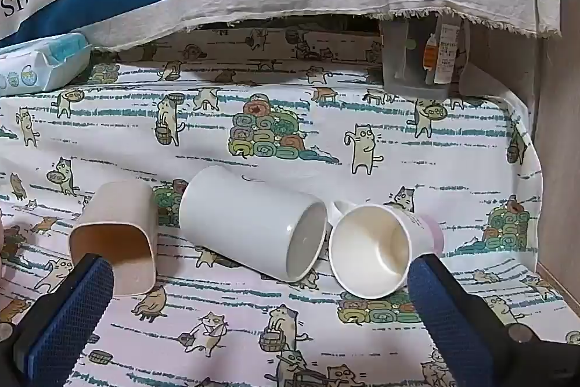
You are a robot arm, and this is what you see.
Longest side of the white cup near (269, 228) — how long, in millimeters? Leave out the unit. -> 131
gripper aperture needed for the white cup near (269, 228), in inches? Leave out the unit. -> 2.8
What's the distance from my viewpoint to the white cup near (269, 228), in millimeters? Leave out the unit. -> 269
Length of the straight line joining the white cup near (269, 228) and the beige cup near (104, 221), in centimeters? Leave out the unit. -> 12.6
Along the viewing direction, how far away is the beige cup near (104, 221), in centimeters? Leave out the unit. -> 24.8
